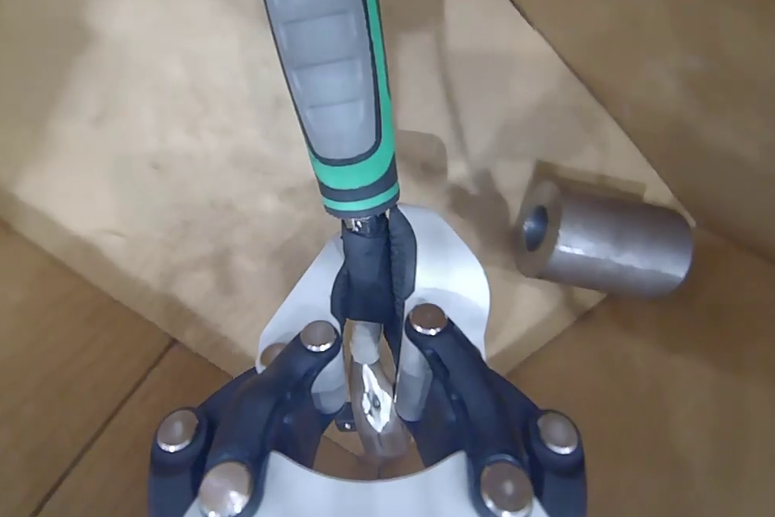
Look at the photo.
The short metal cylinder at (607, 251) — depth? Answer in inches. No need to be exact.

5

